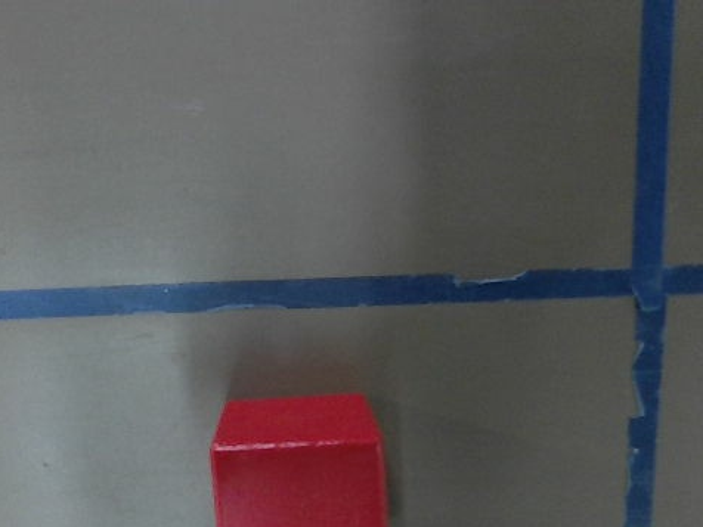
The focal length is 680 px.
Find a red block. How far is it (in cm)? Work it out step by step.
Position in the image: (299, 465)
Endpoints: (215, 503), (384, 494)
Size in the image = sqrt((384 - 215)**2 + (503 - 494)**2) = 169 px
Real size ~ 4.7 cm
Depth = focal length * real size / size in the image = 680 * 4.7 / 169 = 18.9 cm
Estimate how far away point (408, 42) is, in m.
0.21
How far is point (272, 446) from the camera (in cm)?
18.8
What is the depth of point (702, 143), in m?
0.21
